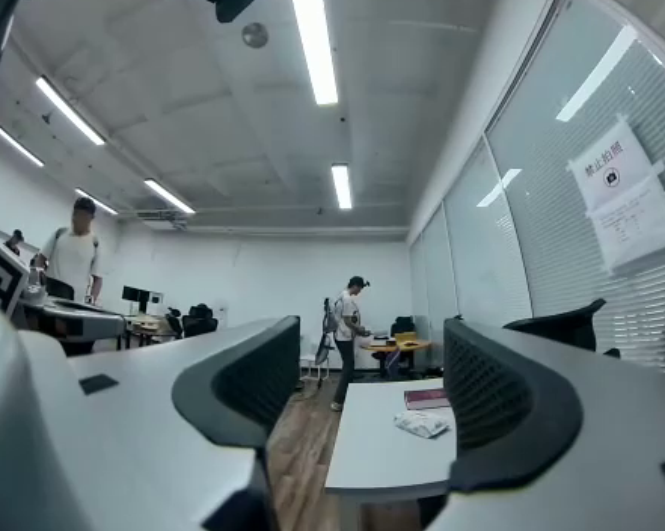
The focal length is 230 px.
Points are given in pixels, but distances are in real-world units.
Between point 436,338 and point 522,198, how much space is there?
231.3cm

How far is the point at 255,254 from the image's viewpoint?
511.6 cm

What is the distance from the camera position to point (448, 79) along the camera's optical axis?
62.87 inches

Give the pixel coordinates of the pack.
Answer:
(424, 426)

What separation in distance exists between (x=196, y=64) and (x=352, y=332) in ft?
12.966

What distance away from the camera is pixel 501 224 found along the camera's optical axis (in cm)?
121.1

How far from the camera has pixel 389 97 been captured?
2.259m

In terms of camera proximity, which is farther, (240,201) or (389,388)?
(240,201)

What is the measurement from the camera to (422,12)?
1154mm

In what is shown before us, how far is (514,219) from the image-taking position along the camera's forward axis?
1061mm

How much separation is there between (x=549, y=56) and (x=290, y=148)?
363.0 centimetres

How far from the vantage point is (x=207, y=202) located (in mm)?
5363

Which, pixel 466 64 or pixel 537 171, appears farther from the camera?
pixel 466 64

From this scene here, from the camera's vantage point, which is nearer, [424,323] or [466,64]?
[466,64]

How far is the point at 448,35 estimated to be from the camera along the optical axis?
1.298 m

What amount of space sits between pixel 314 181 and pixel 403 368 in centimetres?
383.6

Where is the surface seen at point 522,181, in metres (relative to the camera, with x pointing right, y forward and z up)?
(1.050, 0.937, 0.417)

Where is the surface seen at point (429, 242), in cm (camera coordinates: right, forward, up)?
(135.0, 301.0, 29.4)
